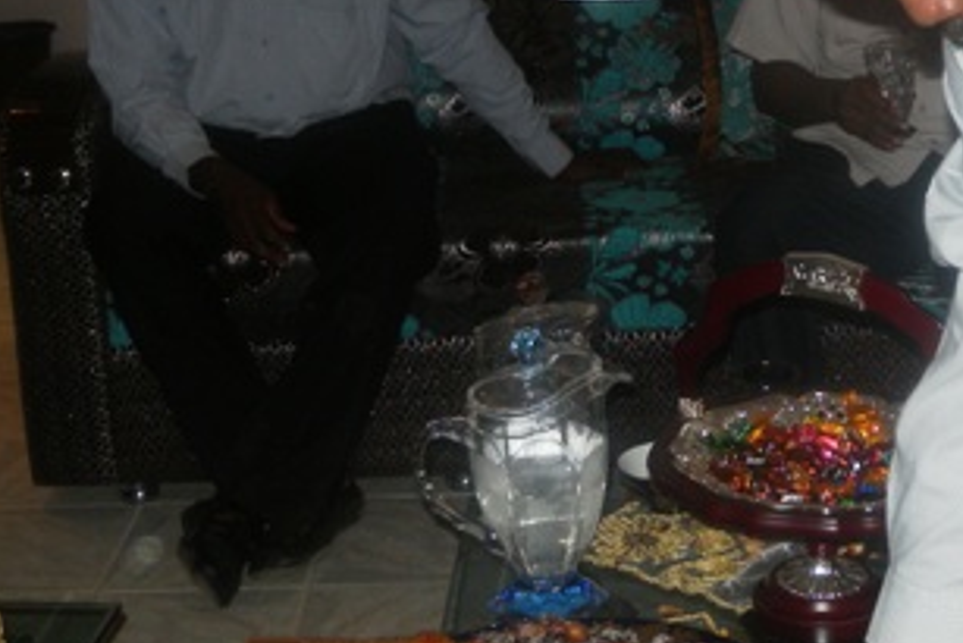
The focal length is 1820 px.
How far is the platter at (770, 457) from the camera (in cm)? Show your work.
Edges: (649, 459), (888, 469)
Real size ≈ 23.7 cm
Size in the image = √((888 - 649)² + (469 - 459)²) = 239 px
Depth = focal length × real size / size in the image = 1820 × 23.7 / 239 = 180.5 cm
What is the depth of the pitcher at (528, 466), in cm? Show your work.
Edges: (531, 360), (530, 619)
Real size ≈ 25.4 cm
Size in the image = √((531 - 530)² + (619 - 360)²) = 259 px
Depth = focal length × real size / size in the image = 1820 × 25.4 / 259 = 178.5 cm
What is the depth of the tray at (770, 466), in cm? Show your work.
Edges: (649, 459), (888, 469)
Real size ≈ 23.7 cm
Size in the image = √((888 - 649)² + (469 - 459)²) = 239 px
Depth = focal length × real size / size in the image = 1820 × 23.7 / 239 = 180.5 cm
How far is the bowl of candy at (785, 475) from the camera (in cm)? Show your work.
Edges: (649, 457), (889, 469)
Real size ≈ 23.7 cm
Size in the image = √((889 - 649)² + (469 - 457)²) = 240 px
Depth = focal length × real size / size in the image = 1820 × 23.7 / 240 = 179.7 cm
